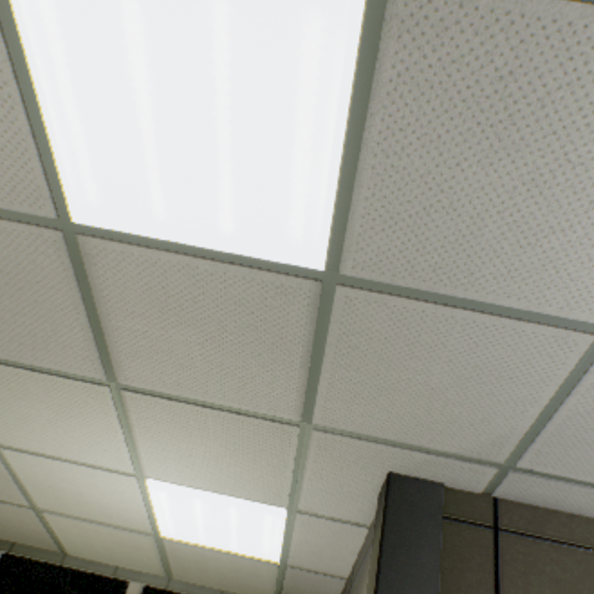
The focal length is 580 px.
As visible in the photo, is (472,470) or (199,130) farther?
(472,470)

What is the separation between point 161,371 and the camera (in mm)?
2743

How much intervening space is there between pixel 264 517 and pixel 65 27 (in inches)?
118

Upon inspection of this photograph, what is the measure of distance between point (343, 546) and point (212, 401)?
5.48 feet

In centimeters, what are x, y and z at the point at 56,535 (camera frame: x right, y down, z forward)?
(-206, 205, 476)

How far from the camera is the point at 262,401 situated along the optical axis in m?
2.76

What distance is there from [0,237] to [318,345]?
1332 millimetres

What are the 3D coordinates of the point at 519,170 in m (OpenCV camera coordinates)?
(0.64, -0.35, 1.70)

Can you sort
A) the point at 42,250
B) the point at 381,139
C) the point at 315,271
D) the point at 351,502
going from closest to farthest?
the point at 381,139 < the point at 315,271 < the point at 42,250 < the point at 351,502

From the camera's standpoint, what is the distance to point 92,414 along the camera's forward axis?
125 inches

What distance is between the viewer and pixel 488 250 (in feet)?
6.25

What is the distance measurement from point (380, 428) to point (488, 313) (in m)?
0.90

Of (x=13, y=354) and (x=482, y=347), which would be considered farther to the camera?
(x=13, y=354)

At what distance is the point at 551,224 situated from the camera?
1.80 metres

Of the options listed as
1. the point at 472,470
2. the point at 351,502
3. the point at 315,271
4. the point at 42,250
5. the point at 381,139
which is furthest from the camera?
the point at 351,502

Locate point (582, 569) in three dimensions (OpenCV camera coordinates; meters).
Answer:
(1.41, 1.35, 2.70)

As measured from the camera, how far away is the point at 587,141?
1606mm

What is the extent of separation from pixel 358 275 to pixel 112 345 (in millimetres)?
1263

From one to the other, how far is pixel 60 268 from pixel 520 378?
191 centimetres

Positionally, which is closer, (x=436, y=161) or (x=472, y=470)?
(x=436, y=161)

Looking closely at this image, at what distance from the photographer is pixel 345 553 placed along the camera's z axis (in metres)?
3.85

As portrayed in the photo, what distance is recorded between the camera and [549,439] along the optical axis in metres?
2.52

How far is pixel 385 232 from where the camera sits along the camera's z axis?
6.36 ft
